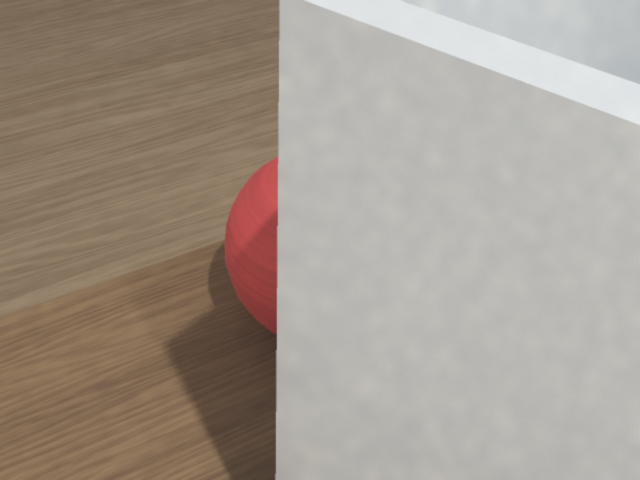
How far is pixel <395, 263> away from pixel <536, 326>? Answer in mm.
29 millimeters
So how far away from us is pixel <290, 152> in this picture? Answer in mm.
176 millimeters
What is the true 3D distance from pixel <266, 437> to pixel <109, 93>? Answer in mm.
2077 millimeters
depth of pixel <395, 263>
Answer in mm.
173 millimeters
